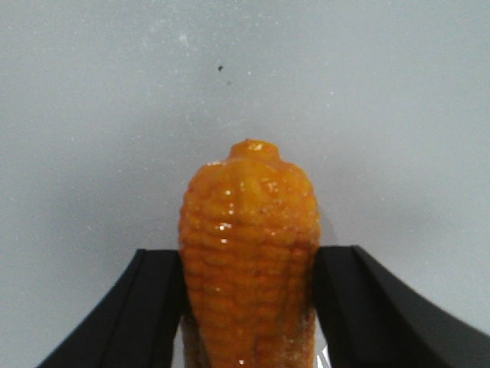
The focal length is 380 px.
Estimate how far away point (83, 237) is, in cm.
15.9
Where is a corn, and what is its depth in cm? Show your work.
Position in the image: (249, 225)
Endpoints: (180, 253), (314, 253)
Span in pixels = 314 - 180 = 134 px
True span: about 3.9 cm
Depth = focal length * true span / span in pixels = 380 * 3.9 / 134 = 11.1 cm
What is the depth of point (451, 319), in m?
0.077
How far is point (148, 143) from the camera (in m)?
0.156
